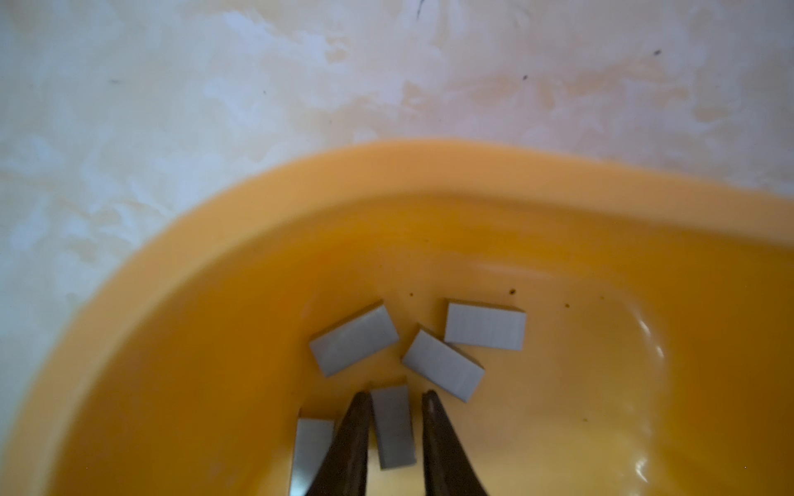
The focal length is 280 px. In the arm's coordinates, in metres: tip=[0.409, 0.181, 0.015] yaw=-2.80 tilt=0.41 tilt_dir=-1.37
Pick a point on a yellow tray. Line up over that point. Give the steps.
Yellow tray: at (641, 398)
Spot straight below the gripper: (391, 406)
Error right in the image ≈ 0.093 m
Error up in the image ≈ -0.002 m
Image right, in the arm's axes = (cos(yaw), sin(yaw)) = (cos(-2.80), sin(-2.80)) = (-0.942, -0.335)
Image up, in the arm's axes = (-sin(yaw), cos(yaw)) = (0.335, -0.942)
Move = error right · image right + error up · image up = 0.093 · (-0.942, -0.335) + (-0.002) · (0.335, -0.942) = (-0.088, -0.029) m
Target = tip + move = (0.409, 0.181) + (-0.088, -0.029) = (0.321, 0.152) m
Distance to move = √((-0.088)² + (-0.029)²) = 0.093 m
Lined up to begin with (within 0.02 m)? 0.093 ≥ 0.02, so no
